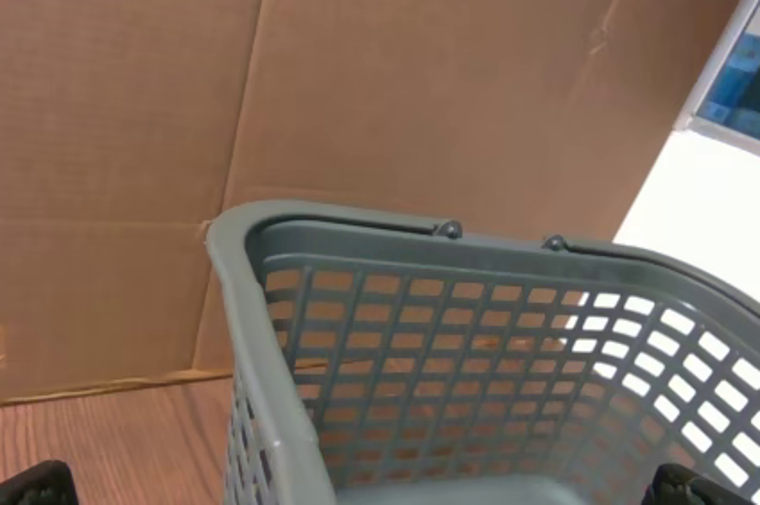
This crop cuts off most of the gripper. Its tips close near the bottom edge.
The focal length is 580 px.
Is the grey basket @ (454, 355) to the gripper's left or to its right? Right.
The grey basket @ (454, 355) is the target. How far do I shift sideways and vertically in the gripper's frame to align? 7.4cm right; 16.8cm down.
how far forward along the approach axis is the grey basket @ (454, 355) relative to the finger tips Roughly 30.7cm.
